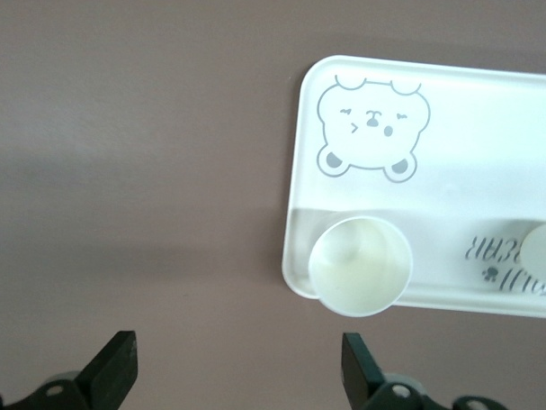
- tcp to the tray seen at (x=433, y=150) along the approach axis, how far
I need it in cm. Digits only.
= 16.5
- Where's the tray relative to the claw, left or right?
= right
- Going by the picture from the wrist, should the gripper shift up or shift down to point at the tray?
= up
